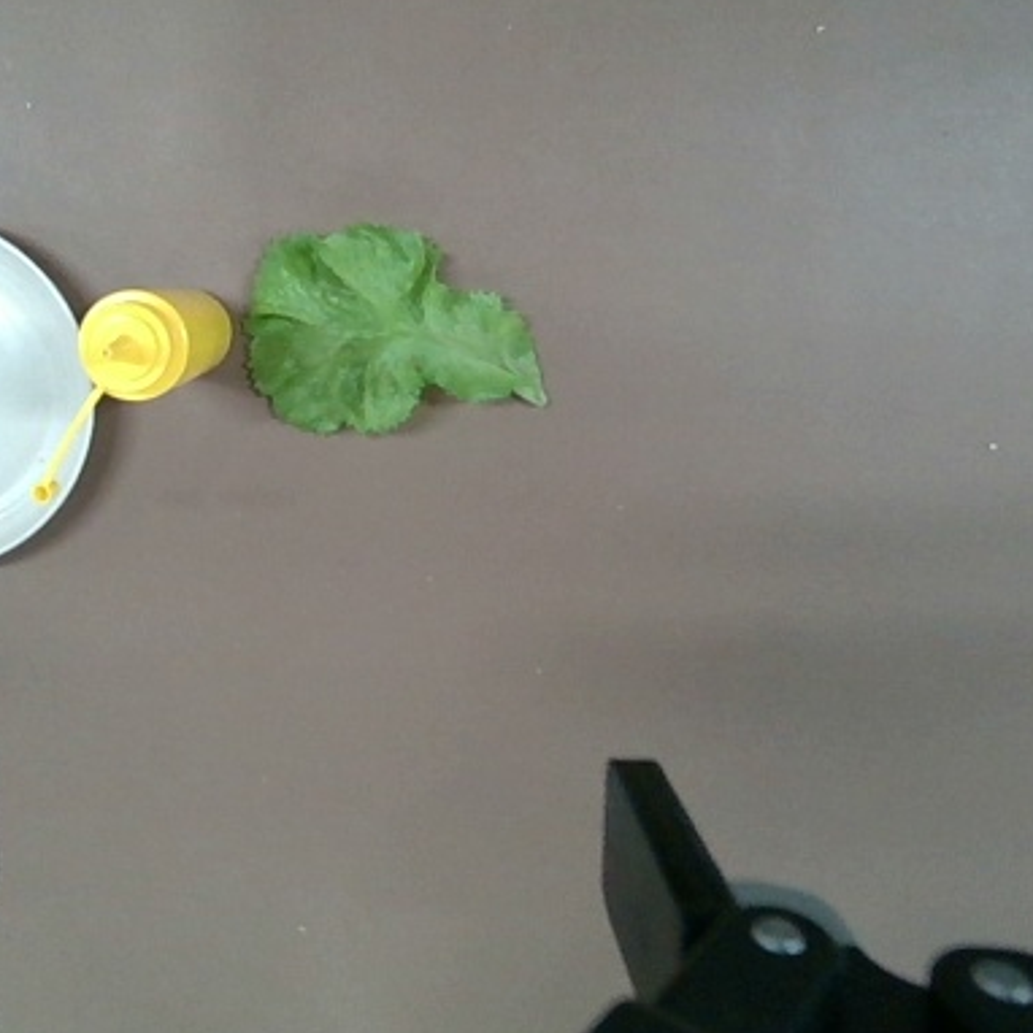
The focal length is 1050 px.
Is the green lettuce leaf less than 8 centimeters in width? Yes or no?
no
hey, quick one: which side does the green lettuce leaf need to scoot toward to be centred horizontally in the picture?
right
